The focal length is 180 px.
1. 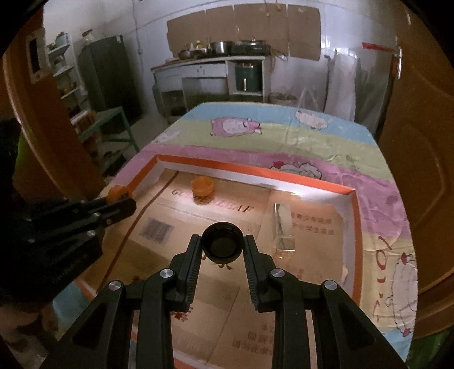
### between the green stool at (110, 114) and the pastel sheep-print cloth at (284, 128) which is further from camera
the green stool

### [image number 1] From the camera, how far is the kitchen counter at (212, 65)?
1252 mm

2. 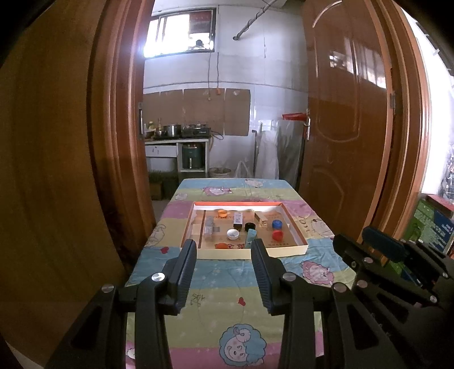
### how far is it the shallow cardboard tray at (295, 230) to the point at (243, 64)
2356 mm

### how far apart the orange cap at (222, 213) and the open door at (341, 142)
735 mm

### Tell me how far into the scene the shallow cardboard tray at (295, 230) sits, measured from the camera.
451 mm

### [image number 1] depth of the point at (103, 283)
155 mm

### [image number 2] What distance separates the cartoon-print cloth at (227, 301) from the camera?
278 mm

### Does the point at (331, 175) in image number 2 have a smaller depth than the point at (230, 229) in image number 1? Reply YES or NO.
NO

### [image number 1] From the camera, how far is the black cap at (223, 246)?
125 mm

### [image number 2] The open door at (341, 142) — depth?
738 mm

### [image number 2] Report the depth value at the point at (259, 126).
2214 mm

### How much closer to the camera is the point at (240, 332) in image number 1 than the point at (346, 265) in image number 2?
212 mm

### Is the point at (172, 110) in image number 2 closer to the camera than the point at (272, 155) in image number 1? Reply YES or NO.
NO

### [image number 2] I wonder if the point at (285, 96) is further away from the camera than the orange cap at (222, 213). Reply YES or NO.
YES

